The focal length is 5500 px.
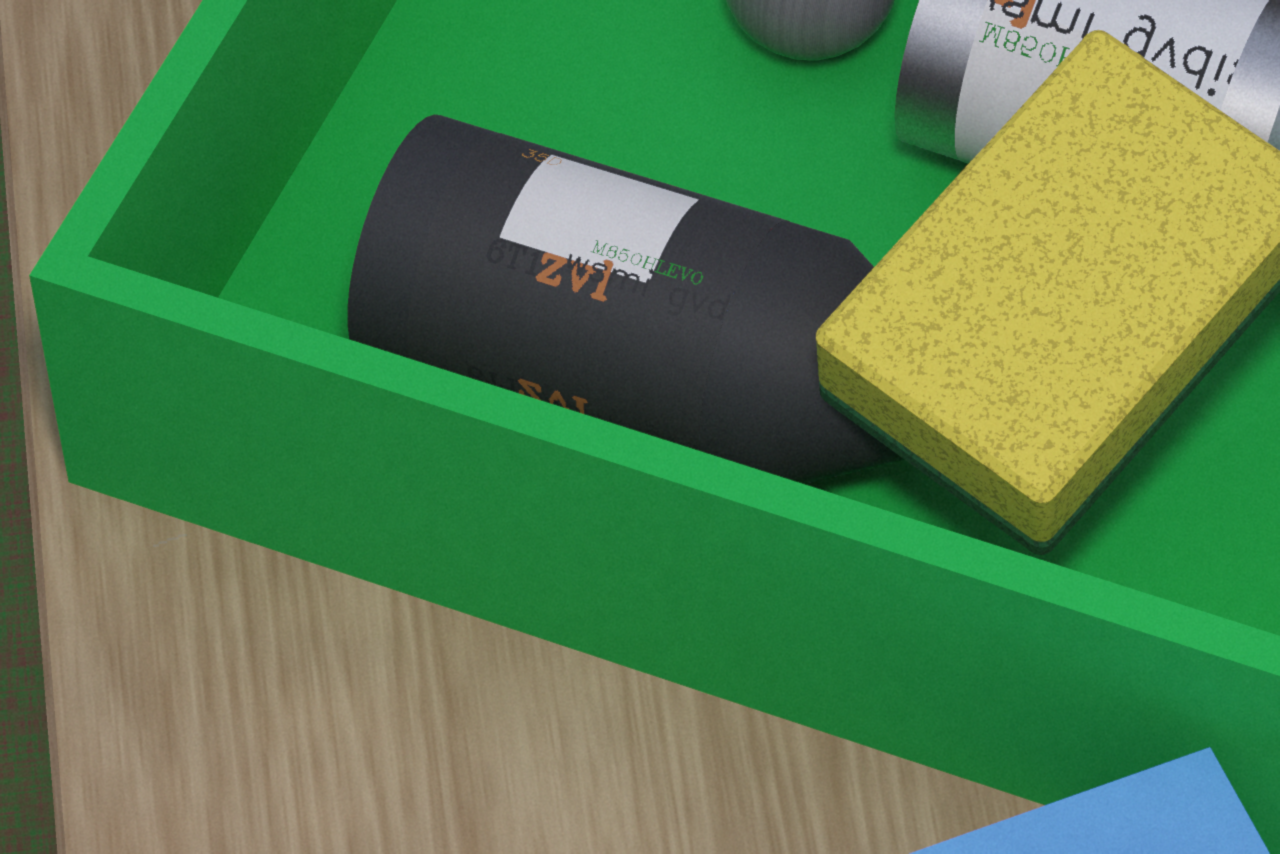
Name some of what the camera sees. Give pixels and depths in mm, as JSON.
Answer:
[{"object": "sponge", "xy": [1062, 292], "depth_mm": 1181}]

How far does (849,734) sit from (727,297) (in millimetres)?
100

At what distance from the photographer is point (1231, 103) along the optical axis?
1244mm

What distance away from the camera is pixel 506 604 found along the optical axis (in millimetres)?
1225

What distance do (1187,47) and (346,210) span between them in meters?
0.205

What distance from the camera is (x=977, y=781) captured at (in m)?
1.202

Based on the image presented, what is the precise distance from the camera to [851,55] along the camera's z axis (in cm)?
132.9

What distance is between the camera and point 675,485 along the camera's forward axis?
1162 mm

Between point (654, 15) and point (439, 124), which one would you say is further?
point (654, 15)

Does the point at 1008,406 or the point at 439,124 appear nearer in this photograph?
the point at 1008,406

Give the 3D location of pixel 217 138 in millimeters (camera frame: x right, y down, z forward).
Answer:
(-97, -66, 1258)

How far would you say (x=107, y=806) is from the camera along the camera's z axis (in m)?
1.206

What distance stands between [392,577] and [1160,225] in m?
0.191

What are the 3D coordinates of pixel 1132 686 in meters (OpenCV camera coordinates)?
(0.103, 0.054, 1.150)

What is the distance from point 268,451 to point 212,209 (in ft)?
0.255

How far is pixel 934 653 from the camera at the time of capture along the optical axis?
1.171m

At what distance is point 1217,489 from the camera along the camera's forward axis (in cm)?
124.5
